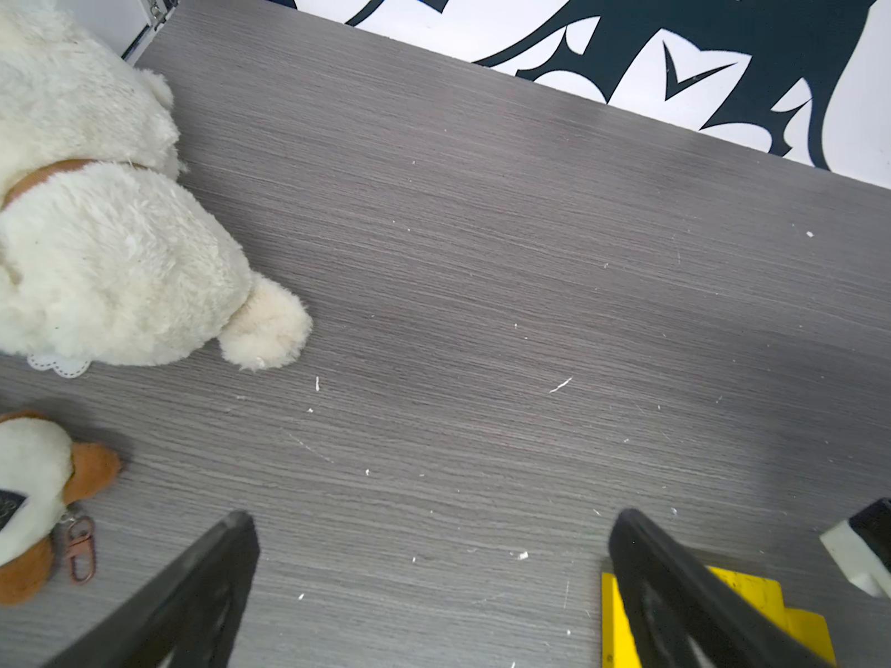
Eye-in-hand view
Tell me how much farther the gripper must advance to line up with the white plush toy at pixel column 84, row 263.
10.9 centimetres
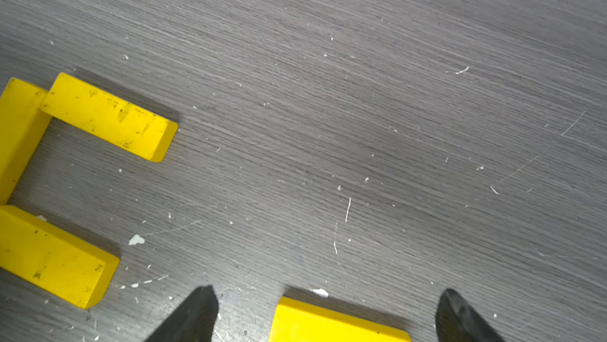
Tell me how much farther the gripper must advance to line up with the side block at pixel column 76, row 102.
13.6 centimetres
